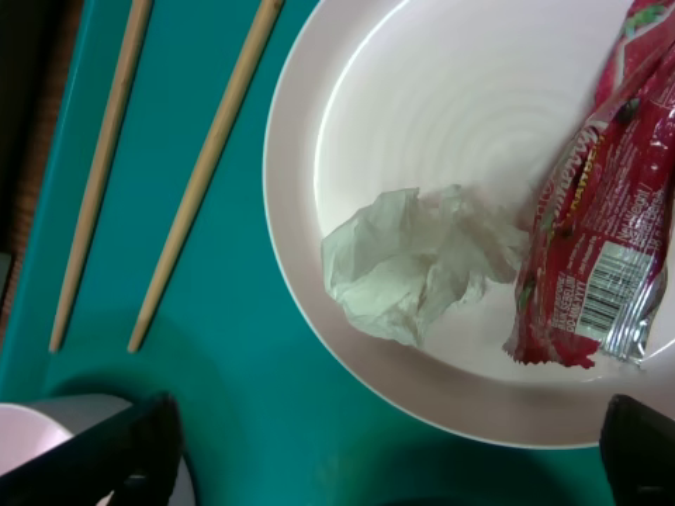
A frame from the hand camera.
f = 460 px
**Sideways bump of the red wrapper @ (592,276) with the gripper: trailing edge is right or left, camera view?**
left

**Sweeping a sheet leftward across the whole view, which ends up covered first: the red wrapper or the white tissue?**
the red wrapper

